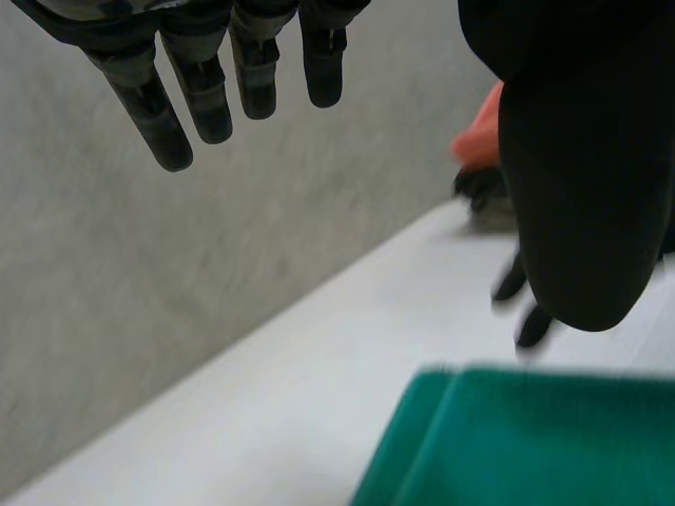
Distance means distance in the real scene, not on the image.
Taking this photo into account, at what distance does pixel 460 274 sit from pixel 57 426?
581 millimetres

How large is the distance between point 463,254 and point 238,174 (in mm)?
391

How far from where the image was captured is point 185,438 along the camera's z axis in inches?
18.39

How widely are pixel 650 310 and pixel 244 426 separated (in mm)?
397

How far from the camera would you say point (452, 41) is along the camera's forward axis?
3.350ft

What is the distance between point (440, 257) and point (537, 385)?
40.9 cm

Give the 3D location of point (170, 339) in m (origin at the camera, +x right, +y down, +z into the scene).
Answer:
(-0.259, 0.129, 0.636)

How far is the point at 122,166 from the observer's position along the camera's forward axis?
60.2cm

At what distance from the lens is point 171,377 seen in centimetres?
63.6

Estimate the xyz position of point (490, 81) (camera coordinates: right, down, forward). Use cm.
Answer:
(40.9, -47.1, 110.5)

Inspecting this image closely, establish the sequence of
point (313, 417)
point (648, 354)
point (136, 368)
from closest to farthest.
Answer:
point (648, 354), point (313, 417), point (136, 368)

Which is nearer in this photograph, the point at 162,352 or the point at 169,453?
the point at 169,453

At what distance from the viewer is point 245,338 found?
27.46 inches

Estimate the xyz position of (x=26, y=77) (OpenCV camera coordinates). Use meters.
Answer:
(-0.410, -0.236, 0.540)

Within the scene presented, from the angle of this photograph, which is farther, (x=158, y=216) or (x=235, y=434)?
(x=158, y=216)

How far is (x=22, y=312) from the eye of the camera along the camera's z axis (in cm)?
53.3

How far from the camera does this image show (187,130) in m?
0.655

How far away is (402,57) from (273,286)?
1.945 ft

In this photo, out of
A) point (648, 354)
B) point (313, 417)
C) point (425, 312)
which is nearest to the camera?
point (648, 354)

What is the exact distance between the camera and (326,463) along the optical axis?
0.336 m

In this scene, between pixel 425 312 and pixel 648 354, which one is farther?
pixel 425 312

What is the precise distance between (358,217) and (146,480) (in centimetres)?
57.7

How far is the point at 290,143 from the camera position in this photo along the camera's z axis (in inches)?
29.96
